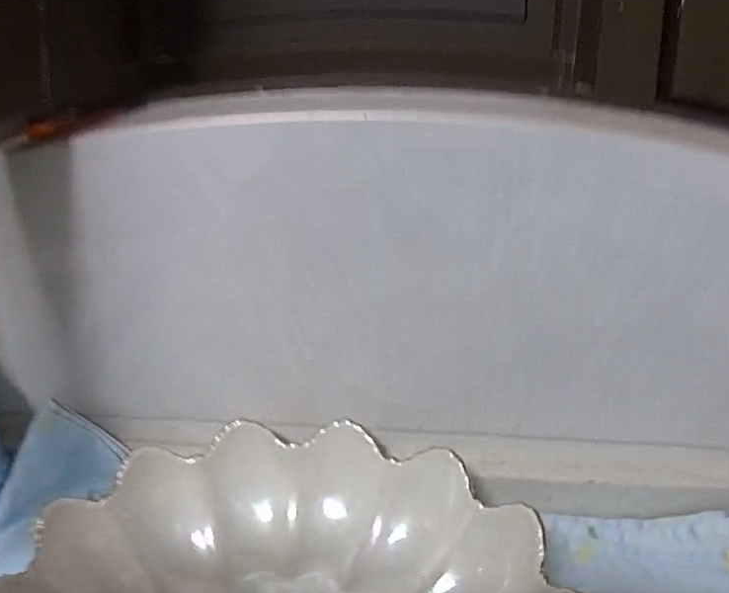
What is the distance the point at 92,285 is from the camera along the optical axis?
13.68 inches

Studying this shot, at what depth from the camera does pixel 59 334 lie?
1.195 ft

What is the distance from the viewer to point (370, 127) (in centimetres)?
29.4

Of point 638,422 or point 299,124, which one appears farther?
point 638,422

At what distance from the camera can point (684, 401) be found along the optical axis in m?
0.33

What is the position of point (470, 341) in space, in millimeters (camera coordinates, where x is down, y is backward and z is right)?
(24, -334, 59)

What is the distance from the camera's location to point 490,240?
309 mm

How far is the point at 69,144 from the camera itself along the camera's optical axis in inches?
12.29

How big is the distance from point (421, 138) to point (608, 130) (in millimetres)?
93

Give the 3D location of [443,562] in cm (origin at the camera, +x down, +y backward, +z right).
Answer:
(13.9, -29.5, 4.0)

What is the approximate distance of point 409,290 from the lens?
32.7 cm

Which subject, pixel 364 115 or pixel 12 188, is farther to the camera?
pixel 12 188

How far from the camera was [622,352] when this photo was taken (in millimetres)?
323

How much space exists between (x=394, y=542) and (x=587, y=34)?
332 mm

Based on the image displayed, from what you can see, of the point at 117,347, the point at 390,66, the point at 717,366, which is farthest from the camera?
the point at 390,66

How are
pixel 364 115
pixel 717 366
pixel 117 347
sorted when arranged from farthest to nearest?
pixel 117 347 > pixel 717 366 > pixel 364 115

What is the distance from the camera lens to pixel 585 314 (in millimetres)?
318

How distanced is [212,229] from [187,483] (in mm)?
146

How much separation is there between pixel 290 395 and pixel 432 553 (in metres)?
0.13

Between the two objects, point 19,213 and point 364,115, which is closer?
point 364,115

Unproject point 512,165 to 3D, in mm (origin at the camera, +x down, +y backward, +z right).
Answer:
(-67, -292, 71)

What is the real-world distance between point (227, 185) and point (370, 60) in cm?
15.3

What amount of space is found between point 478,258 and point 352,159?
82 mm
